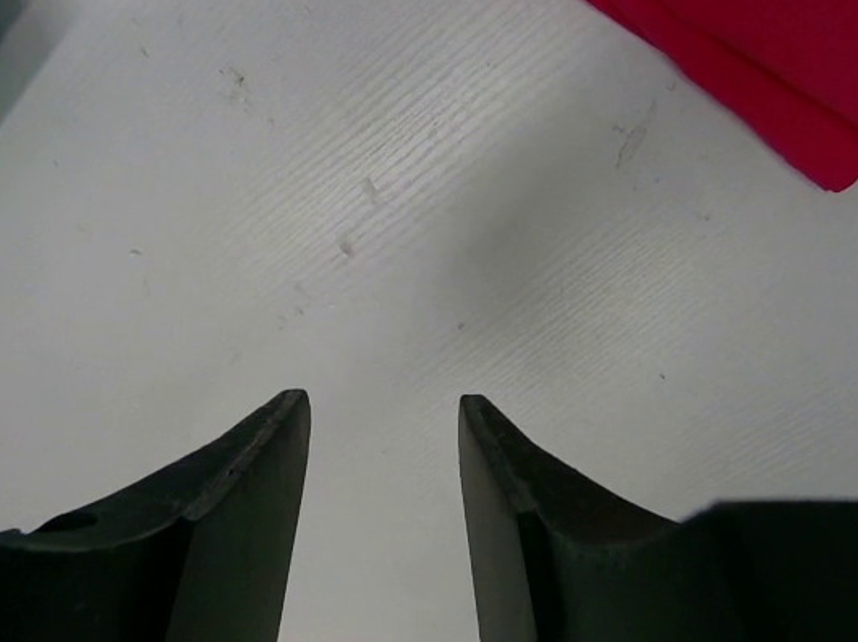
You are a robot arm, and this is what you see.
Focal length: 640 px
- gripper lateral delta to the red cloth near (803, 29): Right 142mm.
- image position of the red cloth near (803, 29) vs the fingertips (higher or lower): Higher.
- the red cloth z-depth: 216mm.
